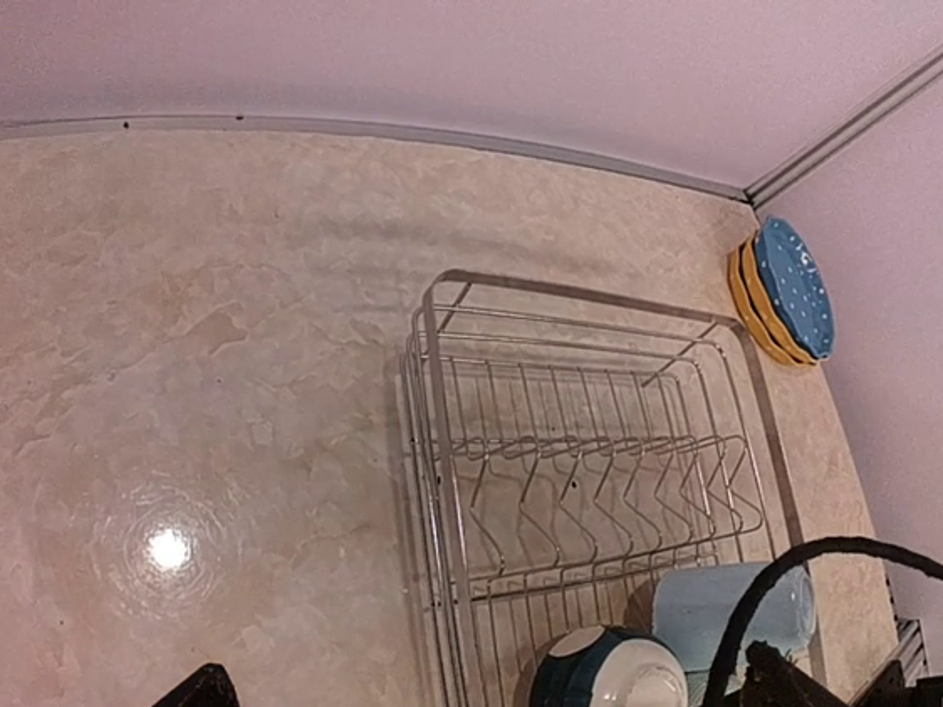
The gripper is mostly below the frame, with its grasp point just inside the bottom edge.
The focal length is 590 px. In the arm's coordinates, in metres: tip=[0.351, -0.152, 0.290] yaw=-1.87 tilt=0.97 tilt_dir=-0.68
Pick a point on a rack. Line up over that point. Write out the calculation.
Rack: at (598, 452)
Where the gripper would land: (268, 658)
Gap right in the image ≈ 0.257 m
Gap up in the image ≈ 0.169 m
Image right, in the arm's axes = (cos(yaw), sin(yaw)) = (cos(-1.87), sin(-1.87)) = (-0.295, -0.956)
Image up, in the arm's axes = (-sin(yaw), cos(yaw)) = (0.956, -0.295)
Move = gap right · image right + gap up · image up = 0.257 · (-0.295, -0.956) + 0.169 · (0.956, -0.295) = (0.086, -0.296) m
New position = tip + move = (0.351, -0.152) + (0.086, -0.296) = (0.437, -0.448) m
Length of the move = √(0.086² + (-0.296)²) = 0.308 m
Lined up to begin with (within 0.02 m)? 0.308 ≥ 0.02, so no
